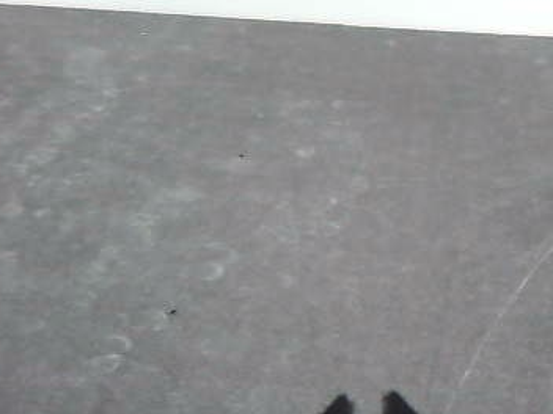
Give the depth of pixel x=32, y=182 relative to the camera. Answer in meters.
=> 0.429 meters
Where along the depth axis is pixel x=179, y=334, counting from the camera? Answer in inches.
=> 12.3 inches
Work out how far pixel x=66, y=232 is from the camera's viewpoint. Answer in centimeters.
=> 38.3 centimeters
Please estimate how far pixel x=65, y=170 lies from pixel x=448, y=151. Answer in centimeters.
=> 23.8 centimeters
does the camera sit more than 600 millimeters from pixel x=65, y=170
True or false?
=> false
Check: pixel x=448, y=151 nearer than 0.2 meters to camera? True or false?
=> false
